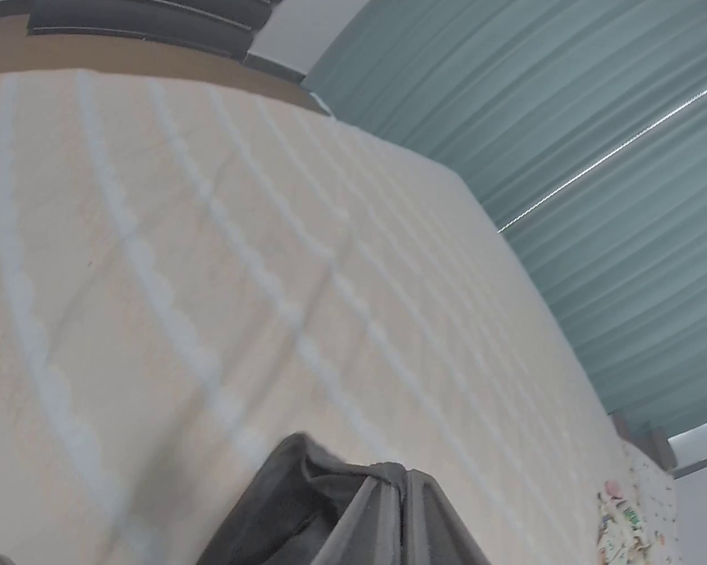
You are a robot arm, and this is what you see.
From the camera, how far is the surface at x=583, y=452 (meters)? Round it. 0.48 m
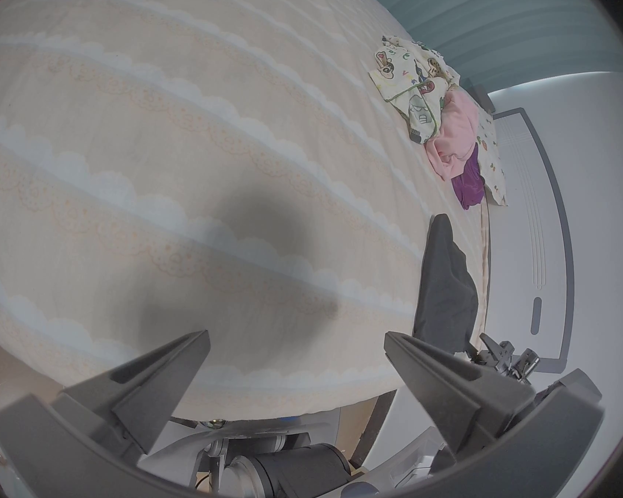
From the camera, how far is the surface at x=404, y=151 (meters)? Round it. 0.24 m
